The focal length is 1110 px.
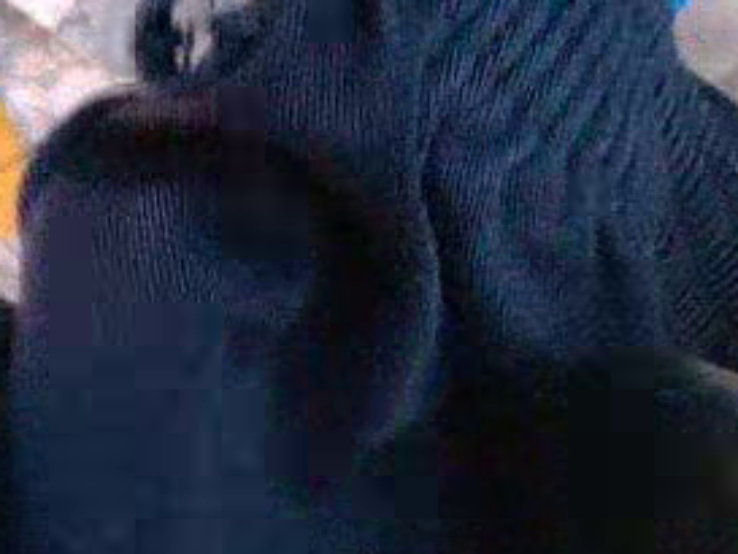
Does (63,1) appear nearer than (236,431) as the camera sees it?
No

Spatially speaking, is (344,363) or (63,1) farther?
(63,1)

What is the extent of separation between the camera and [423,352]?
9.0cm

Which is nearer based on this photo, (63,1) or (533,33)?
(533,33)

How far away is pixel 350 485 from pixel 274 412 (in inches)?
0.41

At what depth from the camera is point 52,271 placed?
0.082 m

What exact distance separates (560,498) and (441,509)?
1.0 cm

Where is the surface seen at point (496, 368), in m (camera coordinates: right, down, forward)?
(0.011, 0.008, 0.098)

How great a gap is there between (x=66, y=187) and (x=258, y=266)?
0.016 metres

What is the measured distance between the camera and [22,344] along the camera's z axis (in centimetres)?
8.3

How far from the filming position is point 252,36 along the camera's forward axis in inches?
3.24

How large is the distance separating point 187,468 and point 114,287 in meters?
0.015

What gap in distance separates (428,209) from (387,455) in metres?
0.021

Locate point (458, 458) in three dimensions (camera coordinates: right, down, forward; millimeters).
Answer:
(8, 16, 99)

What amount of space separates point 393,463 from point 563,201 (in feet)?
0.090

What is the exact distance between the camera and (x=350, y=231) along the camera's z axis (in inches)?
3.37

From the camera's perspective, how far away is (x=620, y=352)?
3.95 inches

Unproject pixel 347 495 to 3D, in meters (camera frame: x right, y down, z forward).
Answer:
(-0.002, 0.018, 0.090)

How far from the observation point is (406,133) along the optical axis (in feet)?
0.274

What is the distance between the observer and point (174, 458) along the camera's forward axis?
0.079 metres

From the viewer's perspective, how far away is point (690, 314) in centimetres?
12.5
